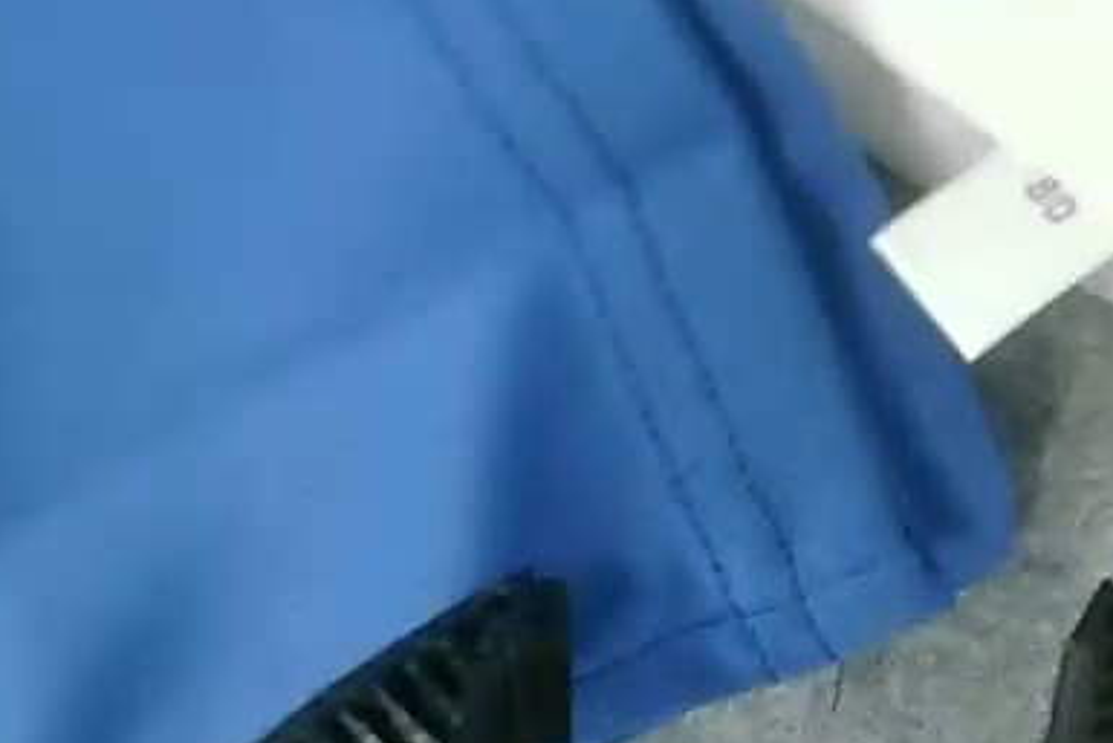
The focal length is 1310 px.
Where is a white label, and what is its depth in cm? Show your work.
Position in the image: (1007, 241)
Edges: (917, 301), (1071, 188)
Size in pixels = sqrt((1071 - 917)^2 + (301 - 188)^2) = 191 px
Actual size ≈ 1.8 cm
Distance from the camera = focal length * actual size / size in pixels = 1310 * 1.8 / 191 = 12.3 cm
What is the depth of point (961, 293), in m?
0.12
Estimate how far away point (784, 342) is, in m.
0.13
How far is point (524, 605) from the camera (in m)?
0.13
